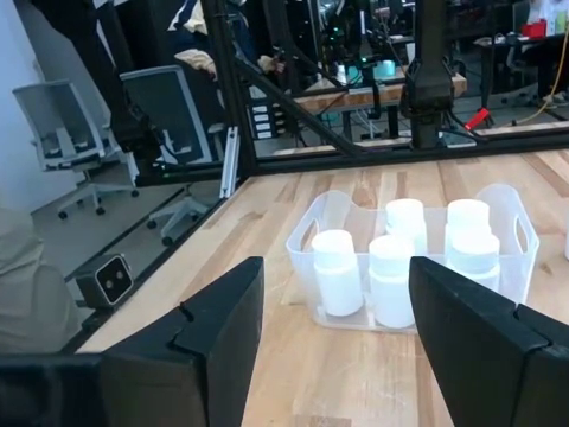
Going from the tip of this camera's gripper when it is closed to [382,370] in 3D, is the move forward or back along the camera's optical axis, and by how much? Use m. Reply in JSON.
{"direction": "forward", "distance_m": 0.180}

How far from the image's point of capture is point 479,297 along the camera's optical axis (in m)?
0.07

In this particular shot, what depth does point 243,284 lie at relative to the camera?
0.09 meters

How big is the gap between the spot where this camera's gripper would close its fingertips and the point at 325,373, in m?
0.22

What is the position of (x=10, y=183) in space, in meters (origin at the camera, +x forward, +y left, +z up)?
(3.325, 2.268, 0.251)

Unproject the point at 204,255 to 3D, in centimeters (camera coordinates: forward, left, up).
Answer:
(52.2, 10.6, -5.6)

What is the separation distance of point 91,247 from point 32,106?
3.571 feet

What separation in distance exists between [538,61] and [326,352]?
399.3 cm

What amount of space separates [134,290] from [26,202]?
3600 mm

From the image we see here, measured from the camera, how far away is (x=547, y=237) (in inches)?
16.01

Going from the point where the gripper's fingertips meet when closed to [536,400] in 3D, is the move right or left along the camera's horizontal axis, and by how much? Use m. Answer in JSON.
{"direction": "right", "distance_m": 0.019}

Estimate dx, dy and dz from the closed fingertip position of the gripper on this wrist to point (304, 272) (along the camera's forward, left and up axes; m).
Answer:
(0.238, 0.000, -0.034)

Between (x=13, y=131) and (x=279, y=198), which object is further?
(x=13, y=131)

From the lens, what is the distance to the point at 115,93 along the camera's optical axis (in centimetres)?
76.0

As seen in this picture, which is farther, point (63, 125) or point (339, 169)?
point (63, 125)

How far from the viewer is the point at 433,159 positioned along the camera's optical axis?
2.295 feet

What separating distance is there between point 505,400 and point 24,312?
0.79 metres

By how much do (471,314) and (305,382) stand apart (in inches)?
9.92

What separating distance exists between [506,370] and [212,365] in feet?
0.16

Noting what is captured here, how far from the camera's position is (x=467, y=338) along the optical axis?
0.238 feet

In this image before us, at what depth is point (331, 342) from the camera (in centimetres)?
32.8

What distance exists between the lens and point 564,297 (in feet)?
1.05

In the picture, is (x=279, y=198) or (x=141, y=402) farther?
(x=279, y=198)

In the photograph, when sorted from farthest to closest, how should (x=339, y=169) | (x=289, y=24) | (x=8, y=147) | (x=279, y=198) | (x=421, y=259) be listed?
(x=8, y=147) → (x=289, y=24) → (x=339, y=169) → (x=279, y=198) → (x=421, y=259)

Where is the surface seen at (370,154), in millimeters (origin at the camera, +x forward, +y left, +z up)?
(731, -165, 112)

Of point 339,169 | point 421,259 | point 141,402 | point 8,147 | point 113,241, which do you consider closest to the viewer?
point 141,402

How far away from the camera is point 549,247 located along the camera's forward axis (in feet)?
1.28
